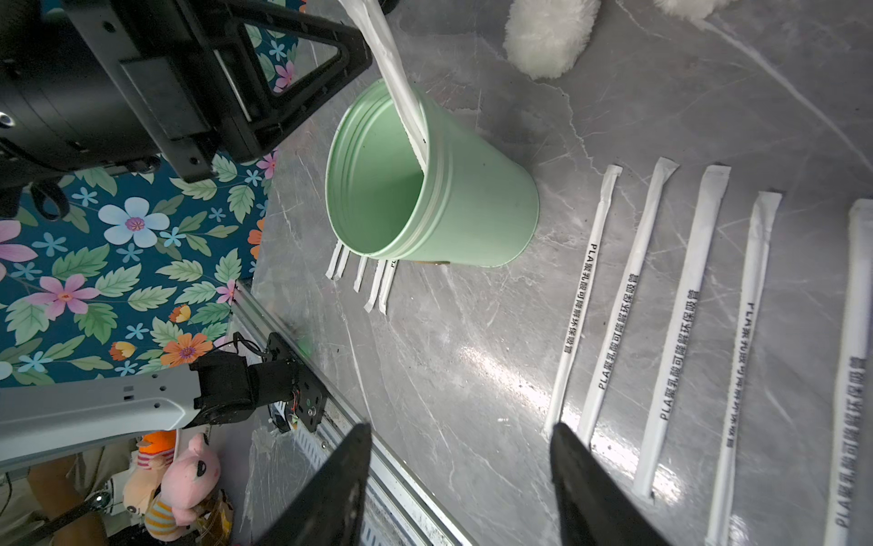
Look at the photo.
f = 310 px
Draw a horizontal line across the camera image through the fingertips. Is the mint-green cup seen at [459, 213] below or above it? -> Above.
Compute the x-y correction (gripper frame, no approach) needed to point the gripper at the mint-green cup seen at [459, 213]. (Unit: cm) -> Right 0.4cm; up 2.8cm.
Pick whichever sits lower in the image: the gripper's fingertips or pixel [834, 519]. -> Pixel [834, 519].
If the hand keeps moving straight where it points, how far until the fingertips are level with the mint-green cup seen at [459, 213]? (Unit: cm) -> Approximately 12.8cm.
